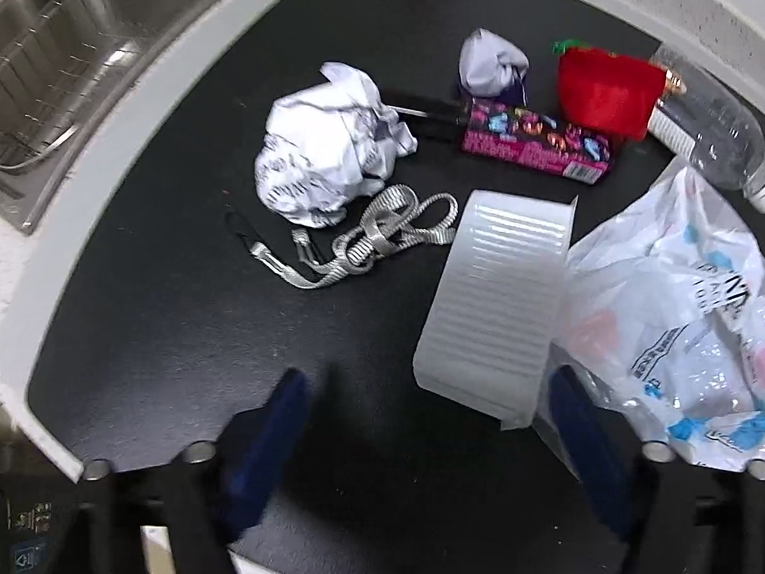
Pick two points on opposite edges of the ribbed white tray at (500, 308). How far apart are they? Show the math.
Actual size ≈ 3.8 cm
Edges: (437, 290), (557, 318)
Apparent size = √((557 - 437)² + (318 - 290)²) = 123 px
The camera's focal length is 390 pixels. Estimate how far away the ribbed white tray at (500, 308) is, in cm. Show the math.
Distance = focal length × actual size / apparent size = 390 × 3.8 / 123 = 12.0 cm
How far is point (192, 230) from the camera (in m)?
0.157
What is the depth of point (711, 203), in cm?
14.8
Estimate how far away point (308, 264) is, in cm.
15.8
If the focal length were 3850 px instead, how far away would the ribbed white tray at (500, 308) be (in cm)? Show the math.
Distance = focal length × actual size / apparent size = 3850 × 3.8 / 123 = 118.9 cm
